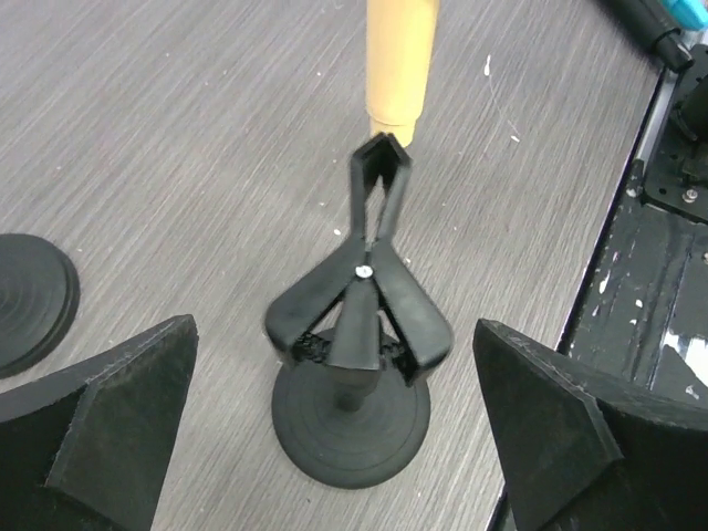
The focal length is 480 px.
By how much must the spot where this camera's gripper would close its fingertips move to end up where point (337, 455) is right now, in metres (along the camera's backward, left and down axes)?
(-0.160, 0.004, 0.104)

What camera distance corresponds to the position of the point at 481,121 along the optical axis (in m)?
0.440

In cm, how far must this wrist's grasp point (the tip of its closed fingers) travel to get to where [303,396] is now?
19.1

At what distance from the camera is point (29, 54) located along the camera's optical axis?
1.514 ft

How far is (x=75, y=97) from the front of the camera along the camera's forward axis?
0.441 metres

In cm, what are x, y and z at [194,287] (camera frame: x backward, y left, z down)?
(-36.8, 12.4, 1.7)

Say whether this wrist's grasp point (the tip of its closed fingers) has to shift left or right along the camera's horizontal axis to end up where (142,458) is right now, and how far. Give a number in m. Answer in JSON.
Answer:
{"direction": "left", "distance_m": 0.042}

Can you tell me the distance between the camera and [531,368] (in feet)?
0.343

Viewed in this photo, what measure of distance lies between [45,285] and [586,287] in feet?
1.361

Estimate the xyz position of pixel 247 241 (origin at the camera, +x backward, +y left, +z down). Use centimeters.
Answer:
(-38.5, 8.7, -1.9)

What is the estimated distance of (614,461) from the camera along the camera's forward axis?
0.242 feet

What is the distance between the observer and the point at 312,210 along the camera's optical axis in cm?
39.8

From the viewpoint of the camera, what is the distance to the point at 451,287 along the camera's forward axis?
373mm

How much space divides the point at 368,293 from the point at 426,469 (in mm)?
232

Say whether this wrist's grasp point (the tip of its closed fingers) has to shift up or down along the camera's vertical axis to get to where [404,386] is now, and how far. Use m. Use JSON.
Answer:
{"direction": "down", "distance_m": 0.065}

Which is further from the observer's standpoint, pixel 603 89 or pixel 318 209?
pixel 603 89

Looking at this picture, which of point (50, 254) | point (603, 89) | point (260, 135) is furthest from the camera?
point (603, 89)

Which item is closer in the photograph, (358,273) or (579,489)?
(579,489)

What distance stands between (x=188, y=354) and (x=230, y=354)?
8.42 inches

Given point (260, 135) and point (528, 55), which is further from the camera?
point (528, 55)

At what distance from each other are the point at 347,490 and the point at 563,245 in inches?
9.89

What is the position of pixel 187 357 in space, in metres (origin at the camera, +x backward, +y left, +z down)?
(-0.140, 0.049, 0.027)

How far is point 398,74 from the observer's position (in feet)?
0.773

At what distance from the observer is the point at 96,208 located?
0.394 m

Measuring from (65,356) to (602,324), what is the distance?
0.400m

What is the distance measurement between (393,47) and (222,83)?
27.8 centimetres

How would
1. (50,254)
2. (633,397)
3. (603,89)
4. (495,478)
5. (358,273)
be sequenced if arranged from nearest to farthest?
(633,397), (358,273), (495,478), (50,254), (603,89)
